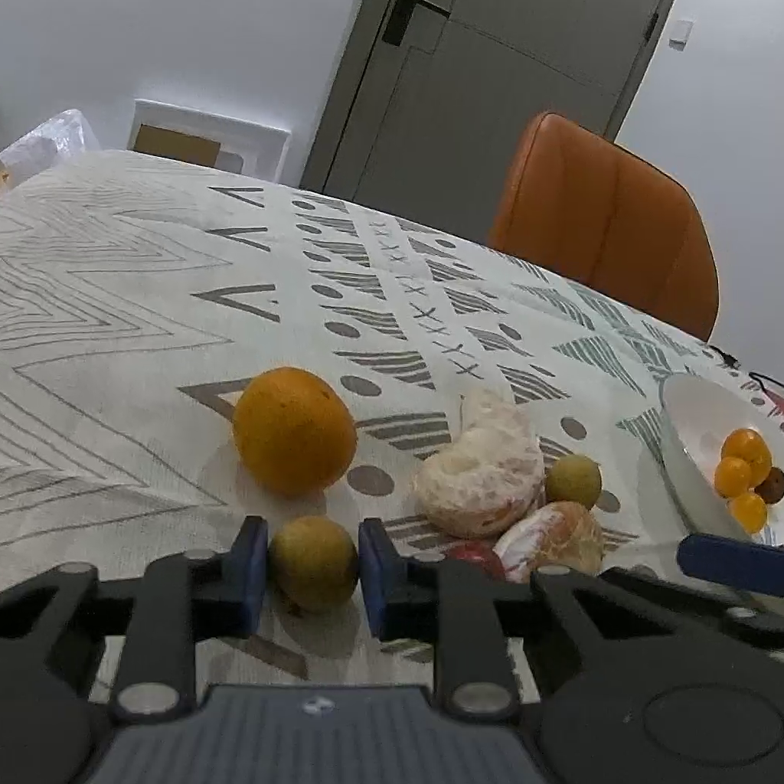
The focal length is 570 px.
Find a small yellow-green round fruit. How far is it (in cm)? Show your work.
Position in the image: (315, 563)
Edges: (293, 520), (336, 606)
Size in pixels = √((336 - 293)² + (606 - 520)²) = 96 px
Actual size ≈ 2.4 cm
Distance = focal length × actual size / size in pixels = 570 × 2.4 / 96 = 14.2 cm
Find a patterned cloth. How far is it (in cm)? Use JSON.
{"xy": [30, 398], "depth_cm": 18.2}
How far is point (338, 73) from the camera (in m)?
1.42
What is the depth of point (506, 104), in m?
1.47
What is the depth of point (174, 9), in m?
1.28
